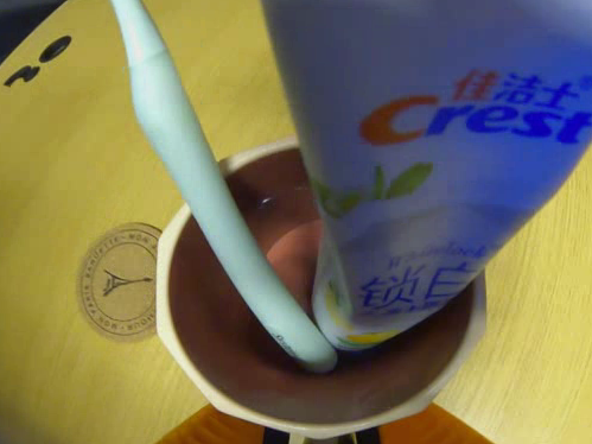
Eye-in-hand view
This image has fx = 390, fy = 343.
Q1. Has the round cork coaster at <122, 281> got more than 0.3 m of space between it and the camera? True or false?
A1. false

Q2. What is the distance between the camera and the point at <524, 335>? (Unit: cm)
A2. around 17.8 cm

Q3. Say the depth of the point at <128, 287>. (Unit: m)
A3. around 0.235 m

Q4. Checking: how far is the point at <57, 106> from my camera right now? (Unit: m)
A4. around 0.334 m

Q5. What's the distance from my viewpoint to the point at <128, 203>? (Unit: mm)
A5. around 262 mm

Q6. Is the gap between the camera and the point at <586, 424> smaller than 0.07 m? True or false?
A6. false

